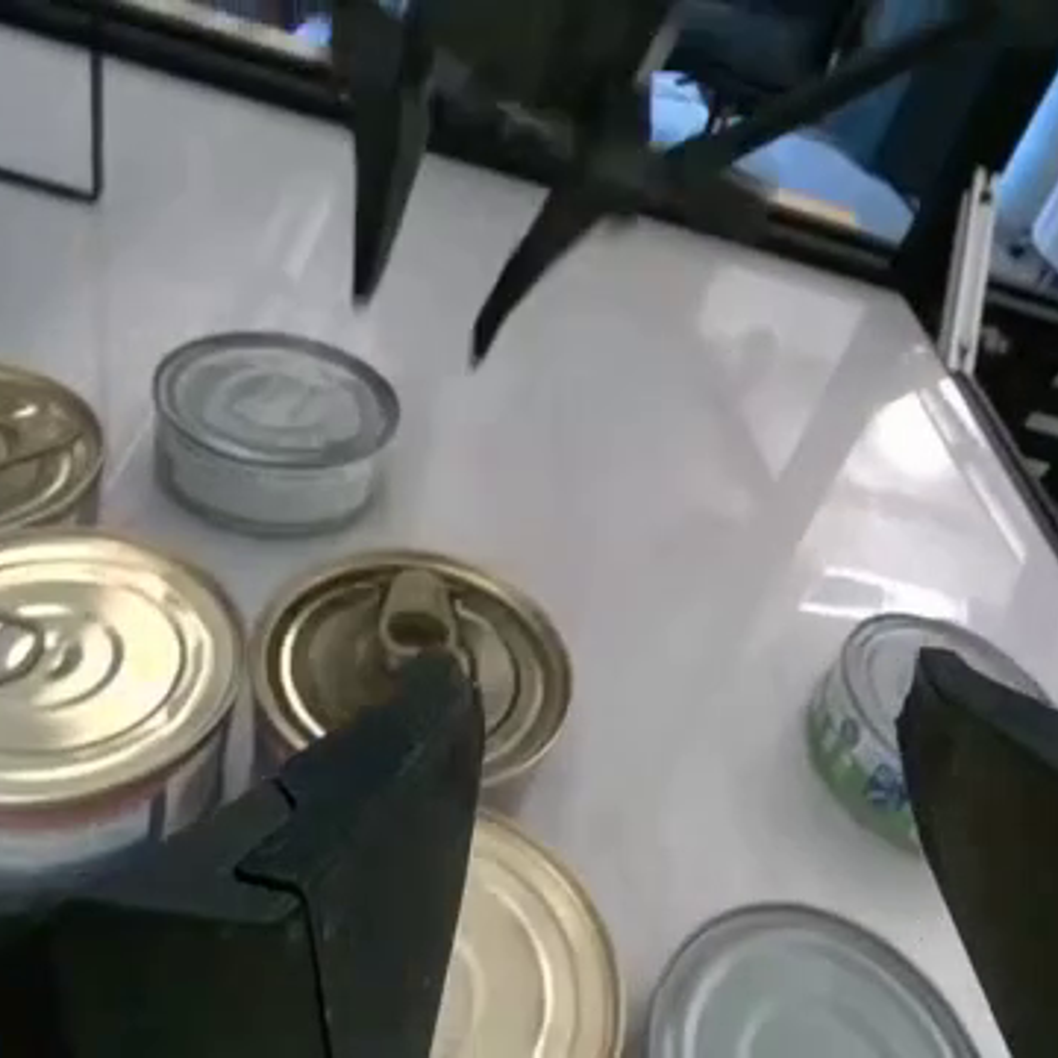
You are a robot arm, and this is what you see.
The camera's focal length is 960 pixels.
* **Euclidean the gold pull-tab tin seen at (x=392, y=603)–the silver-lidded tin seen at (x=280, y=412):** 110 millimetres.
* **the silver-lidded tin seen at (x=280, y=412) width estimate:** 79 millimetres.
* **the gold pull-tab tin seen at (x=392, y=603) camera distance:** 271 millimetres.
